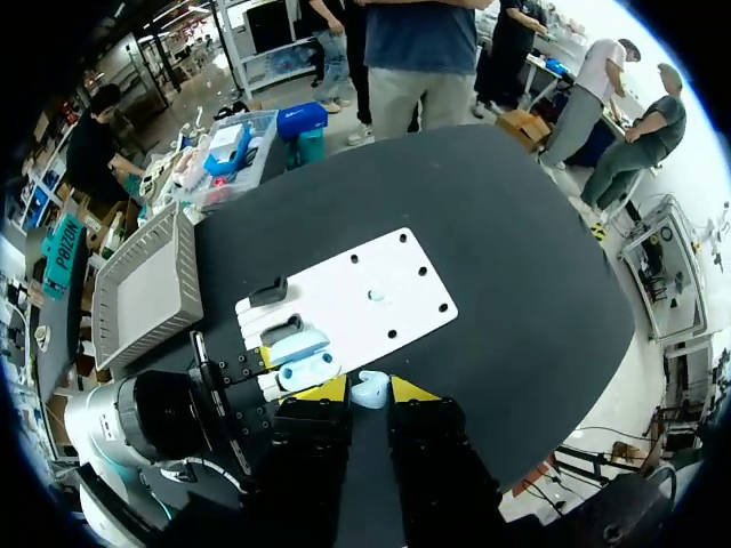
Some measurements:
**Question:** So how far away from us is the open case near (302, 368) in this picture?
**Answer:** Maybe 17.0cm.

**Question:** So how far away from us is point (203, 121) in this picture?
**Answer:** Maybe 185.1cm.

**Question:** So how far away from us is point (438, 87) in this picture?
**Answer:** Maybe 54.9cm.

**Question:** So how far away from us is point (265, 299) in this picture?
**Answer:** Maybe 31.0cm.

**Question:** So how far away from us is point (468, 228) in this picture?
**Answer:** Maybe 38.0cm.

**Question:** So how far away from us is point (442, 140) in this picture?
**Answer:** Maybe 46.1cm.

